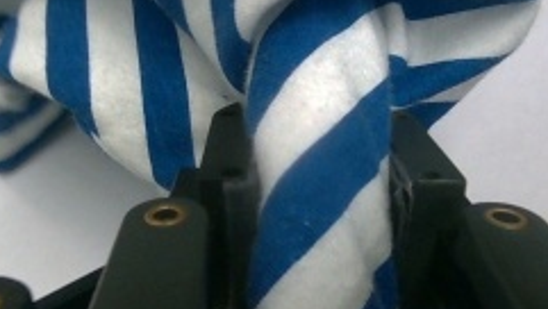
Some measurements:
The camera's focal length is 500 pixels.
Input: Judging from the image, how far is the blue-and-white striped cloth seen at [328, 201] from pixel [469, 42]?
Output: 5.2 centimeters.
Input: How do the blue-and-white striped cloth seen at [328, 201] and pixel [519, 162] compare, which is closer to the camera?
Output: The blue-and-white striped cloth seen at [328, 201].
Input: Tell me which of pixel [69, 94] and pixel [98, 203] is more distant from the lens.
Output: Pixel [98, 203].
Input: Can you tell how far pixel [469, 42] is from the camera?
Output: 10.7 centimeters.
Input: Compute the depth of pixel [530, 157] in camera coordinates.
Output: 17.8 centimeters.
